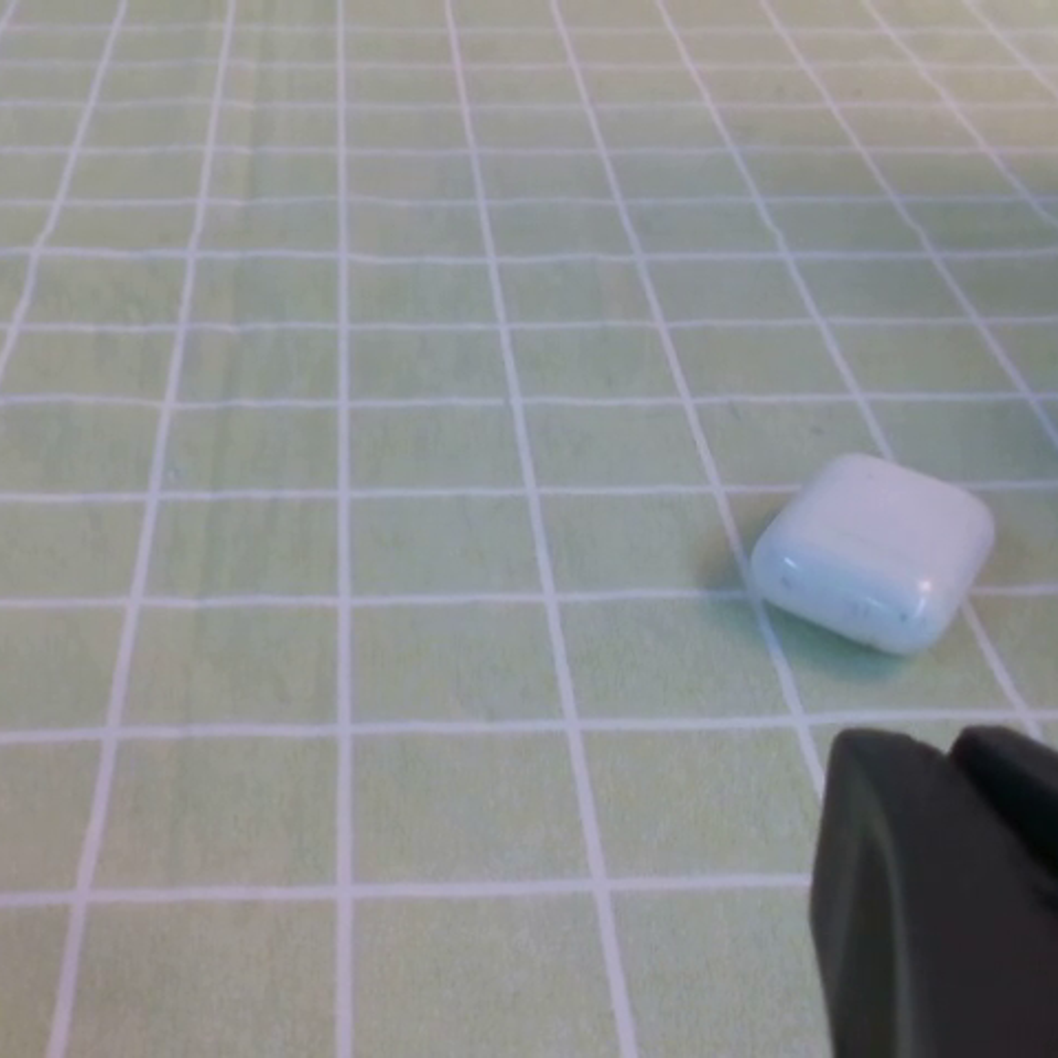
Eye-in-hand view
To fit around the white case at pixel <871, 554>, the fingers should spread 43 mm.
